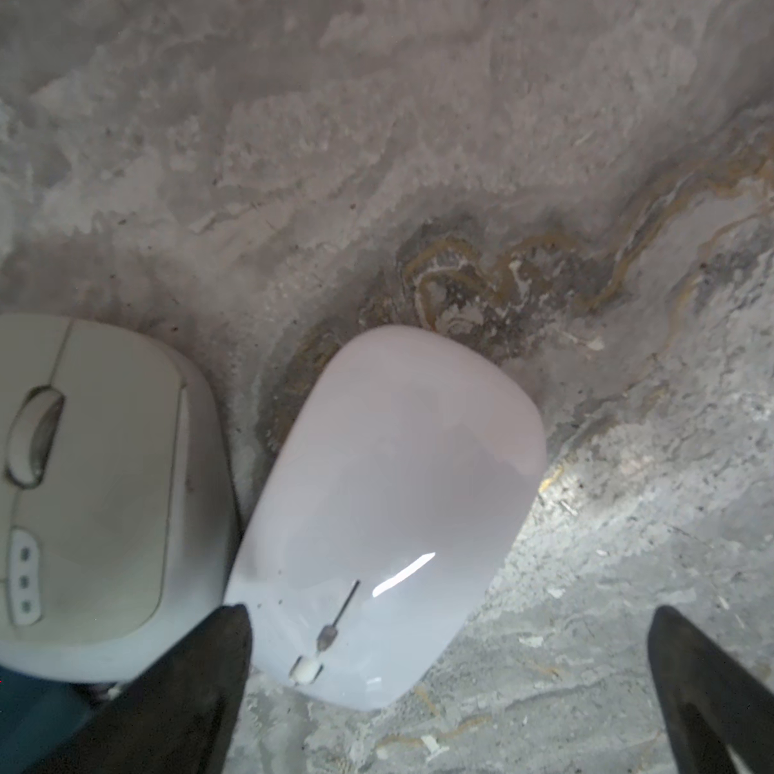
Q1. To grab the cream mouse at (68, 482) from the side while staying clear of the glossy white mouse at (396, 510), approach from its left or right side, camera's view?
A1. left

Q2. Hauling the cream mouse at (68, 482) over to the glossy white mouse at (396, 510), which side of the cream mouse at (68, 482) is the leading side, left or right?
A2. right

